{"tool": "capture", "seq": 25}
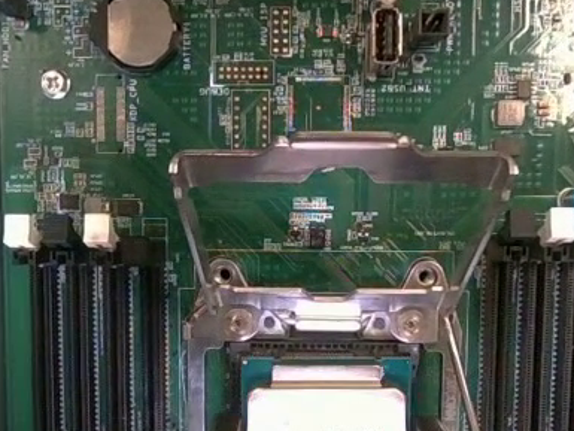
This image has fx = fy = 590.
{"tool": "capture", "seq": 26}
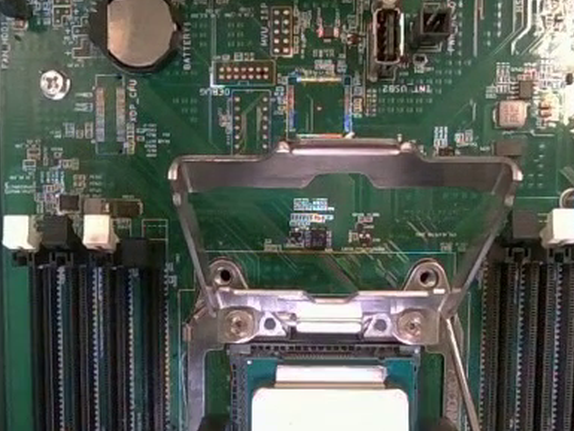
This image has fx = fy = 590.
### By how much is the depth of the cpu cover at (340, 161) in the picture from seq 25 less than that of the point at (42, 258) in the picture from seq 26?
4.5 cm

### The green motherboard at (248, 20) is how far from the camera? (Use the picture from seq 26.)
16.1 cm

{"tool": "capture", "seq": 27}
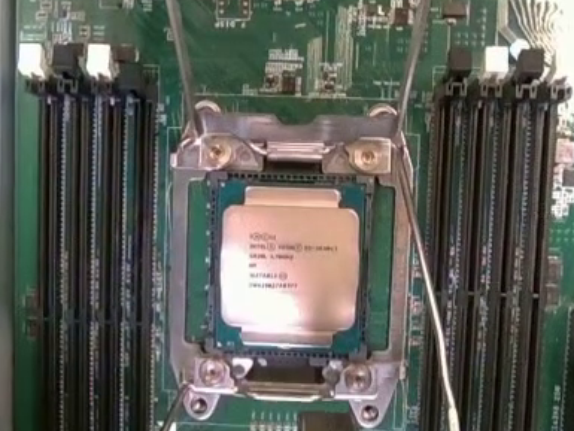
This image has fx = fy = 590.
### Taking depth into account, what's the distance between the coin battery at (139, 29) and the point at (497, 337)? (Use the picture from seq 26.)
12.5 cm

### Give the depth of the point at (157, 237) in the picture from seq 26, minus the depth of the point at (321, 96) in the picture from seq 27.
-2.8 cm

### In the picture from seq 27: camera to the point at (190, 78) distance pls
18.1 cm

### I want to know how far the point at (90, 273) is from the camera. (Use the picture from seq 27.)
18.8 cm

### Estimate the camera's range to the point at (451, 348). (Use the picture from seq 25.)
15.0 cm

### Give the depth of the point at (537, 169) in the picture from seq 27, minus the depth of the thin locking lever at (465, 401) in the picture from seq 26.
2.9 cm

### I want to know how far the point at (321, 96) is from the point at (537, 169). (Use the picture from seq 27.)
7.1 cm

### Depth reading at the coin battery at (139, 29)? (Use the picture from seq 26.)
15.7 cm

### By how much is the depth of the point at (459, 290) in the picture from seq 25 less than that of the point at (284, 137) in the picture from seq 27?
3.5 cm

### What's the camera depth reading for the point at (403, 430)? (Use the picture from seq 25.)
14.8 cm

